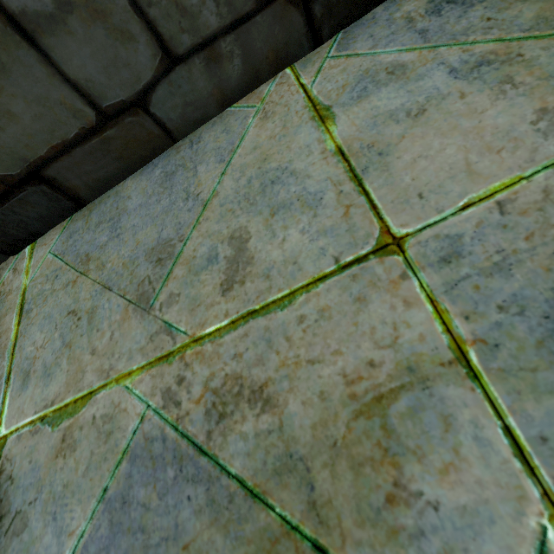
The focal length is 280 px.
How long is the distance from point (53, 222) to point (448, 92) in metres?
1.37

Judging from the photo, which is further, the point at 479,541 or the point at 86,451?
the point at 86,451

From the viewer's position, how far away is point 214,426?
57 cm

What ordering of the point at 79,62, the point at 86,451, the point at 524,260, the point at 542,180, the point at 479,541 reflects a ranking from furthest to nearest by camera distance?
1. the point at 79,62
2. the point at 86,451
3. the point at 542,180
4. the point at 524,260
5. the point at 479,541

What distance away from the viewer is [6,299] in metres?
1.05

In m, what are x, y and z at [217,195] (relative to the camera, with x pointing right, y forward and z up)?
(-0.17, 0.81, 0.24)

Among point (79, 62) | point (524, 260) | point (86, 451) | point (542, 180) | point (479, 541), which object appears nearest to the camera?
point (479, 541)

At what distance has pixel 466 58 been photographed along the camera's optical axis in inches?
25.8

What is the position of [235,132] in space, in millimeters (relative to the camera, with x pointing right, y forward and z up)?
(-135, 888, 465)

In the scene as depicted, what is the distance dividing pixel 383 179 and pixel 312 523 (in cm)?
67

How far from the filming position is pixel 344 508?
441 mm

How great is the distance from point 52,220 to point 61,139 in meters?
0.36

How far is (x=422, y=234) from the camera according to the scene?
55cm

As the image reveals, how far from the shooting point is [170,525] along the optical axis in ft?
1.75

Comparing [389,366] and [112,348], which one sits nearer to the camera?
[389,366]

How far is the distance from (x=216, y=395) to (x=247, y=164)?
2.05 ft

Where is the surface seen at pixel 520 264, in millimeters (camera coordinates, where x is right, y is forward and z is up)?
(412, 468, 21)

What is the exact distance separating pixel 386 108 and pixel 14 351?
1.34m

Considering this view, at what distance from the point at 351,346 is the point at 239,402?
0.26 metres

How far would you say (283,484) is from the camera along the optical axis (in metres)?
0.49

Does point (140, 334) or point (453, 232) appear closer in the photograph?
point (453, 232)

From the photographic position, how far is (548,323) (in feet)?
1.40

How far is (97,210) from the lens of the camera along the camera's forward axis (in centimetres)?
103
